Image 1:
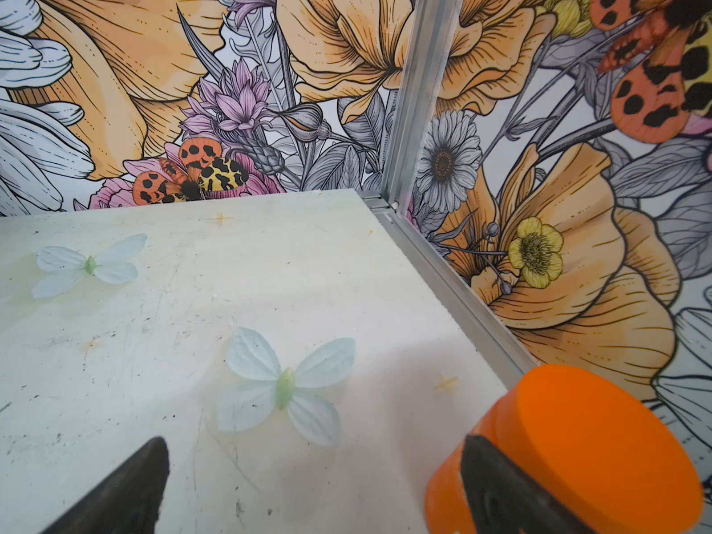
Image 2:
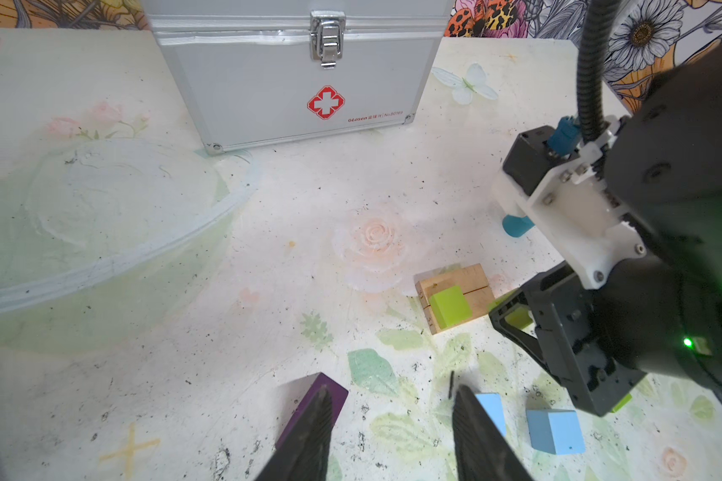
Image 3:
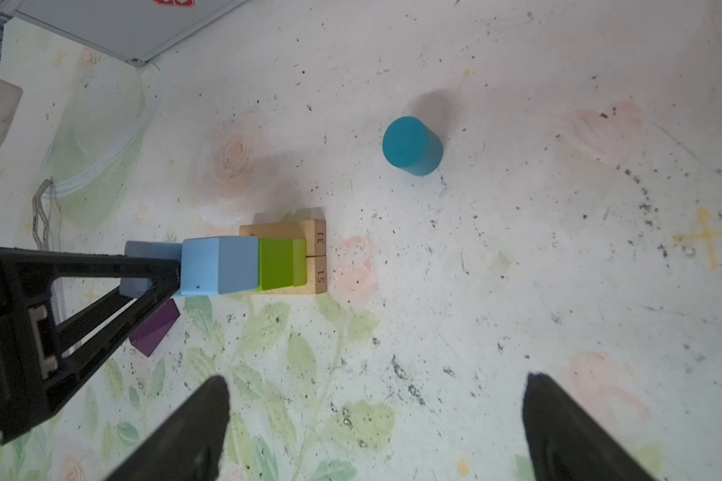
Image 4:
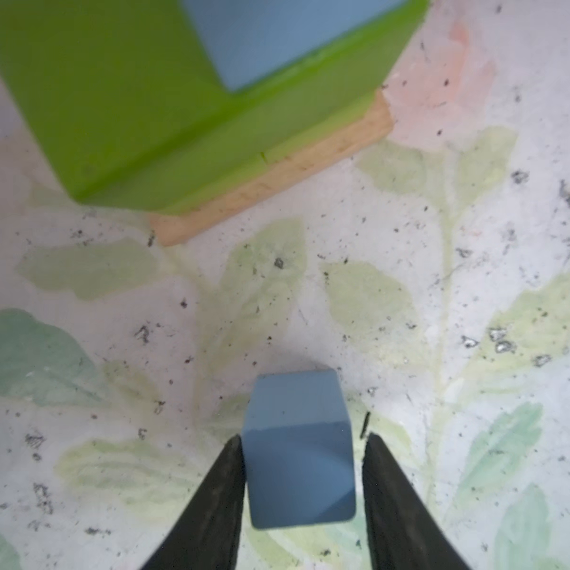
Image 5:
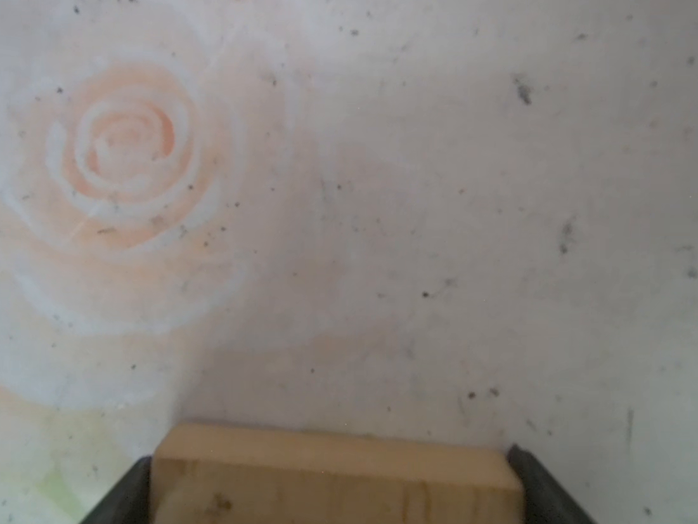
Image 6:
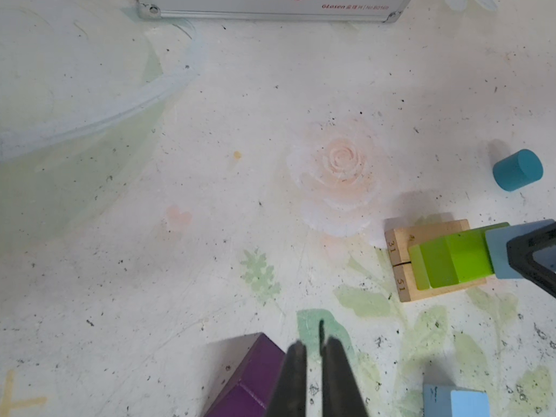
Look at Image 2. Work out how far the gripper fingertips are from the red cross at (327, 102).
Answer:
0.294 m
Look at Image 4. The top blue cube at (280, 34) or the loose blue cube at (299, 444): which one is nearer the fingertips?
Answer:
the loose blue cube
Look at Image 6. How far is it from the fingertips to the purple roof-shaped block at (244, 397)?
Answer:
0.127 m
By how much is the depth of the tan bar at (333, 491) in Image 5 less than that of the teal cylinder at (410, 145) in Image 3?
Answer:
0.134 m
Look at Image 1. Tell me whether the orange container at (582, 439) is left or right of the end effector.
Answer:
right
